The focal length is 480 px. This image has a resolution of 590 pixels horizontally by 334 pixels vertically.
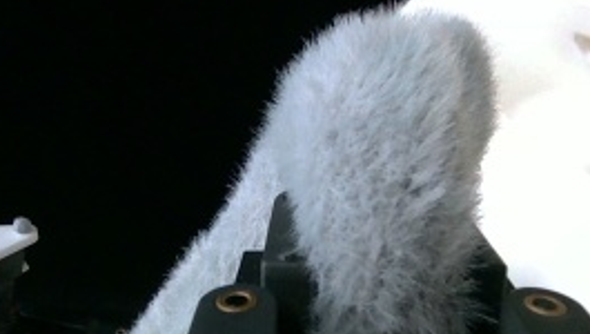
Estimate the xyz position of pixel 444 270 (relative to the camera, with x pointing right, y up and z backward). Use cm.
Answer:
(2.4, -1.6, -7.4)

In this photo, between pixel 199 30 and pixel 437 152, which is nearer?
pixel 437 152

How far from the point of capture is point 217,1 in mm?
801

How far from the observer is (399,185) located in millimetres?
76

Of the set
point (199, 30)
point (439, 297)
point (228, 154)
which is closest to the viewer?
point (439, 297)

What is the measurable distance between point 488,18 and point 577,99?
0.056 m

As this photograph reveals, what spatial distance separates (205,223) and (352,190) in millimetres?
957

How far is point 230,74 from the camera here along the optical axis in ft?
2.858

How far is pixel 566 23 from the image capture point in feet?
0.559

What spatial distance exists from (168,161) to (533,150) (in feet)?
2.488

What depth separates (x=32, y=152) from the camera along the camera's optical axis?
817mm

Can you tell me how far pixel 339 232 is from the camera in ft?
0.255

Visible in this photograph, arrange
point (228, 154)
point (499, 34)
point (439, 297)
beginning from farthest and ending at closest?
1. point (228, 154)
2. point (499, 34)
3. point (439, 297)

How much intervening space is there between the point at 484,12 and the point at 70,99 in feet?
2.435

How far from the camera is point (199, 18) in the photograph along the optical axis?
808 millimetres

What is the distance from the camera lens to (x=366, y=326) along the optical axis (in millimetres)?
75

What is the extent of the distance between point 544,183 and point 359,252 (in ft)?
0.637

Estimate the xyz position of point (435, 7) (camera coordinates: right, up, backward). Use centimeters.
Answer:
(6.2, 7.0, -21.4)

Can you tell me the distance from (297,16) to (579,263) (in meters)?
0.728

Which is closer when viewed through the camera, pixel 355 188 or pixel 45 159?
pixel 355 188

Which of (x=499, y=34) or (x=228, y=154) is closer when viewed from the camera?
(x=499, y=34)

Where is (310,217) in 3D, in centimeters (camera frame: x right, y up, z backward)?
(0.3, -0.8, -8.1)

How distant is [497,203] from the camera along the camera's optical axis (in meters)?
0.248
